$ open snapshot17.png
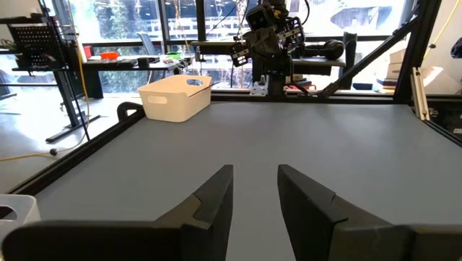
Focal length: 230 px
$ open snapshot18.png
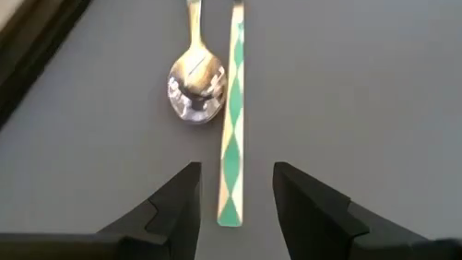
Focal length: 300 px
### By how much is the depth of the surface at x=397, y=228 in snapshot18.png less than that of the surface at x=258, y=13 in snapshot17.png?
471 mm.

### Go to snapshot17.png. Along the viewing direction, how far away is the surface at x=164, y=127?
564 mm.

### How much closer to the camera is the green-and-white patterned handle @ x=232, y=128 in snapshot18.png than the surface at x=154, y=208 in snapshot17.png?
179 mm.

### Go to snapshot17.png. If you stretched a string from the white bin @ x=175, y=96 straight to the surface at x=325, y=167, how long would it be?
370 mm.

